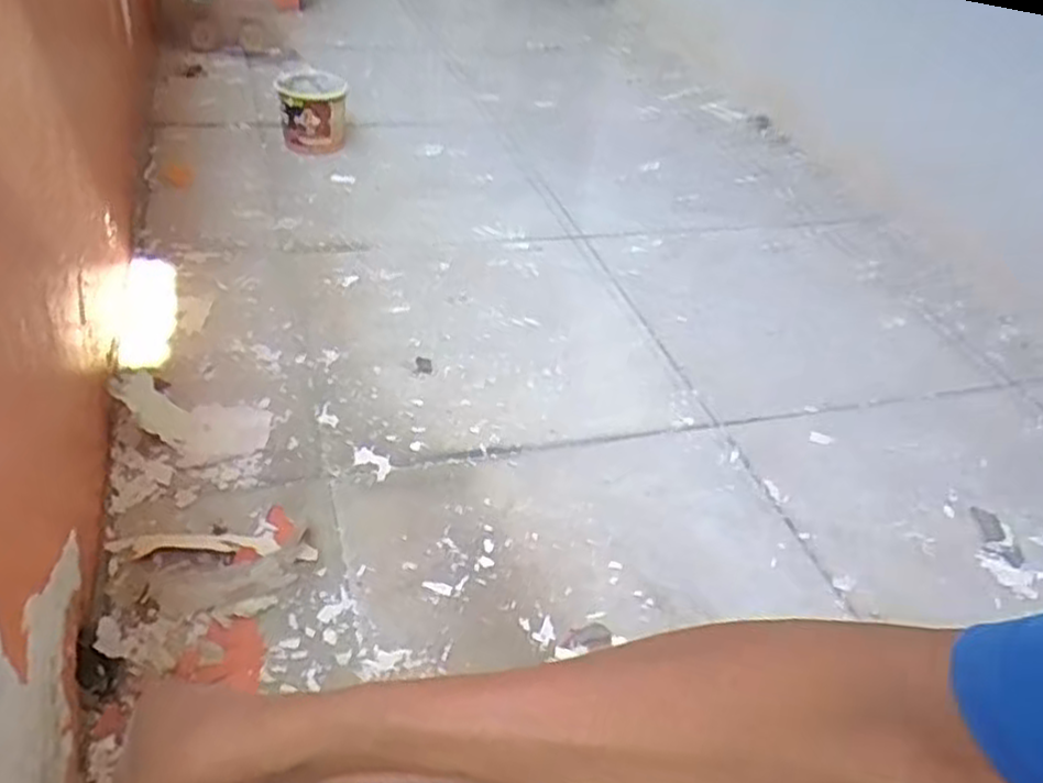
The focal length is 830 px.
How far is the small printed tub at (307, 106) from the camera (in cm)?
129.3
